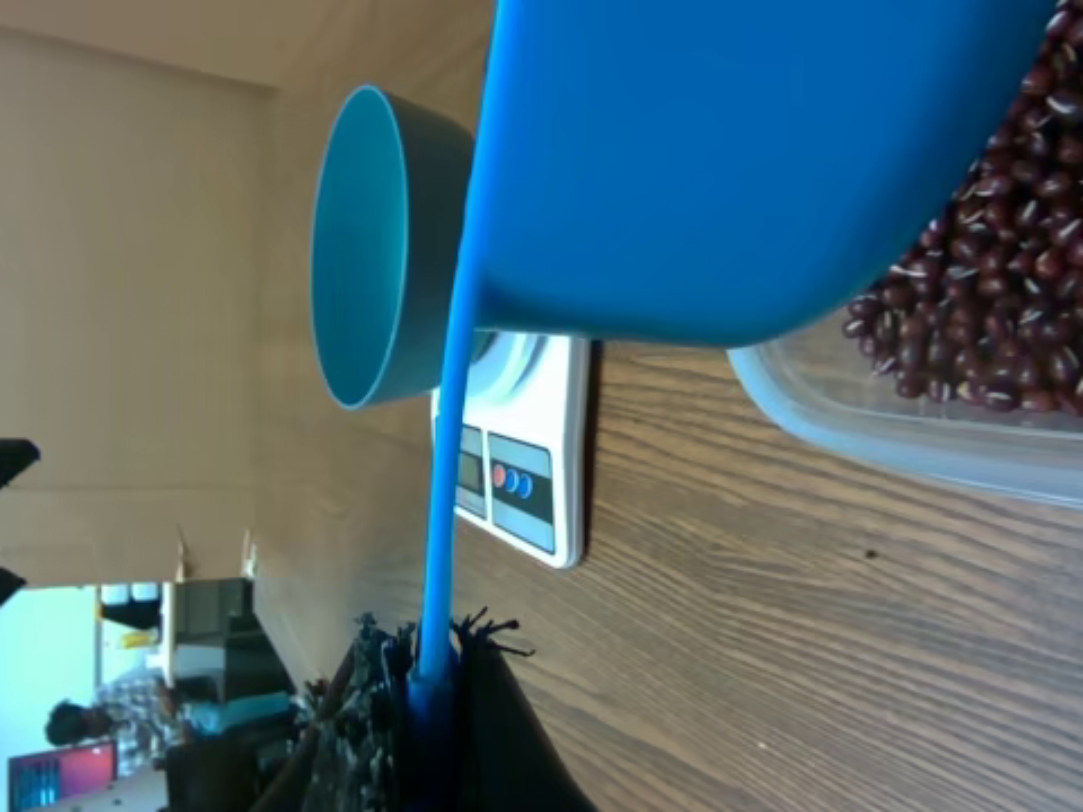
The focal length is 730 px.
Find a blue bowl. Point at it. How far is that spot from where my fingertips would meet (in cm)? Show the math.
Where the fingertips would meet: pixel (445, 671), depth ≈ 9.5 cm
Blue bowl: pixel (416, 138), depth ≈ 32.6 cm
Ahead = object depth − fingertip depth = 32.6 − 9.5 = 23.1 cm
Right of the fingertips ≈ -1.3 cm
Down from the fingertips ≈ -15.3 cm
Total distance = √(ahead² + right² + down²) = √(23.1² + (-1.3)² + (-15.3)²) = 27.7 cm
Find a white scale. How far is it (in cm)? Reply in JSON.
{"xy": [522, 461], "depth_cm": 39.1}
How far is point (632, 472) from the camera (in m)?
0.34
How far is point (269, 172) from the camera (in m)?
1.09
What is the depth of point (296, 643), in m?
0.91
